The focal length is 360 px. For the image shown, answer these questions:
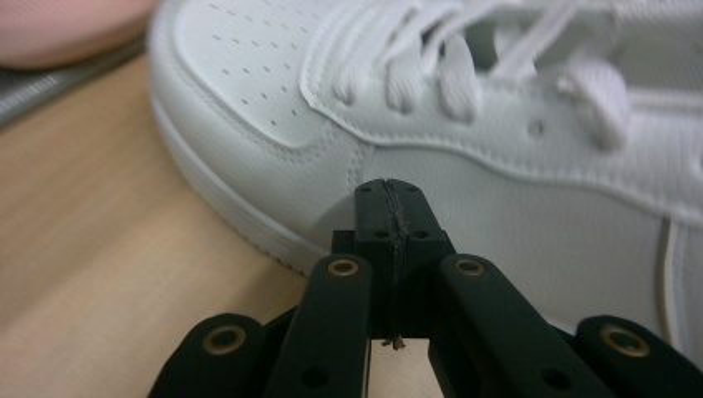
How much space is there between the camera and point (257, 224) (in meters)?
0.128

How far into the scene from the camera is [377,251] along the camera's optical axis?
0.079 meters

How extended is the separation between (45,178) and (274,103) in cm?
10.8

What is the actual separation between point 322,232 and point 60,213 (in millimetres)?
114

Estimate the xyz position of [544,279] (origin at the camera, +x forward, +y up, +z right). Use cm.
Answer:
(11.1, -2.5, 6.0)

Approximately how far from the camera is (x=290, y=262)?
0.138m

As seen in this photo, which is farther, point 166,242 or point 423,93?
point 166,242

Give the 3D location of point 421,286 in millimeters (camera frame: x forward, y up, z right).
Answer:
(79, -19, 16)

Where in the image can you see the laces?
(431,75)

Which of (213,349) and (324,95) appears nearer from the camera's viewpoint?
(213,349)

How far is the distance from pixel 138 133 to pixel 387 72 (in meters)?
0.118

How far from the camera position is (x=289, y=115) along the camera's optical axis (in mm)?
128

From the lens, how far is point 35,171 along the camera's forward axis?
0.152 metres

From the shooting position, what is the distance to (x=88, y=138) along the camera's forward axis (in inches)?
6.37

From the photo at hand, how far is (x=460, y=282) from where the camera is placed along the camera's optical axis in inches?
2.65

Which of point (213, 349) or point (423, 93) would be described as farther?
point (423, 93)

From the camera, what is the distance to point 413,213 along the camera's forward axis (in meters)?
0.090

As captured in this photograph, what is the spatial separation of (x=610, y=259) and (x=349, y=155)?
3.35 inches
